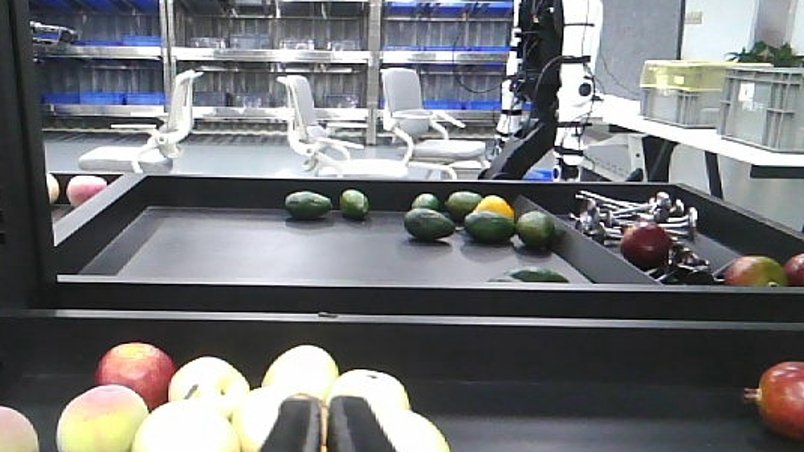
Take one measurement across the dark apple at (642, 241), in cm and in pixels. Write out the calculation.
Actual size ≈ 7.7 cm
Edge pixels: (628, 227), (663, 262)
Apparent size = √((663 - 628)² + (262 - 227)²) = 49 px
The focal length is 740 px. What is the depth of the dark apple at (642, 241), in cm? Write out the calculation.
Distance from the camera = focal length · actual size / apparent size = 740 · 7.7 / 49 = 116.3 cm
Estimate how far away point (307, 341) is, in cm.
80.6
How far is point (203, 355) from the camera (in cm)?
81.2
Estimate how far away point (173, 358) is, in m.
0.815
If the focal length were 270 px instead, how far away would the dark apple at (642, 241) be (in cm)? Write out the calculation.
Distance from the camera = focal length · actual size / apparent size = 270 · 7.7 / 49 = 42.4 cm
